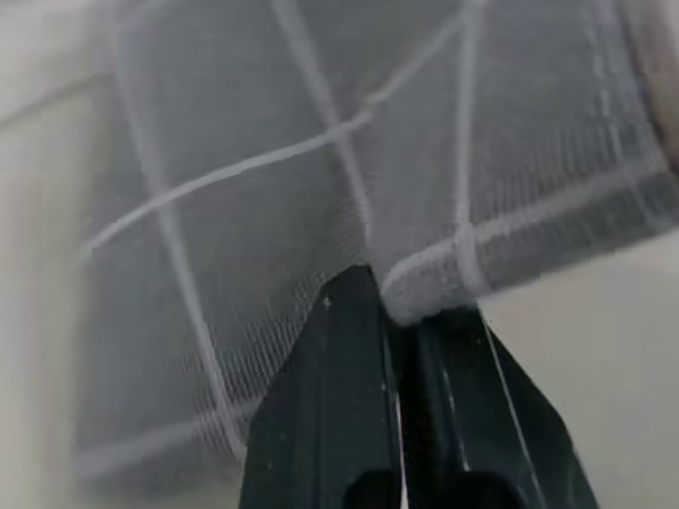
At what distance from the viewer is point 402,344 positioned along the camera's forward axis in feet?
0.234

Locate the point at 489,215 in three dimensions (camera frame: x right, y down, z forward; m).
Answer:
(0.016, -0.004, 0.066)

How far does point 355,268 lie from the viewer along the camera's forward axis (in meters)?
0.079

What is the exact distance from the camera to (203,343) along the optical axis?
0.342 feet

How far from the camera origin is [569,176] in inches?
2.38

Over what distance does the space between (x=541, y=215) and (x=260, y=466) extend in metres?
0.038

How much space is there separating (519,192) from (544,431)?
0.025m

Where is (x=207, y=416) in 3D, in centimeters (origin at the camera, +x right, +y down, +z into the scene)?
(-2.1, 2.6, 10.0)

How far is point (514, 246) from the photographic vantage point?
65 millimetres

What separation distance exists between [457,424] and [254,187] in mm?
65

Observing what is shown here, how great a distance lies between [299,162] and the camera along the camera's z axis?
0.111 metres

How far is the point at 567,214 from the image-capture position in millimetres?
61

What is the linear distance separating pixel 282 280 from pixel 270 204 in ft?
0.052

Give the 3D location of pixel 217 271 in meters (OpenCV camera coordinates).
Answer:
(-0.022, 0.003, 0.109)

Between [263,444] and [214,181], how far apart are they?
0.066 meters

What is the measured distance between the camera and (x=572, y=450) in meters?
0.061

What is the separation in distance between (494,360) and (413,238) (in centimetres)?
1.7

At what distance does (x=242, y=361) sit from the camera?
0.325ft
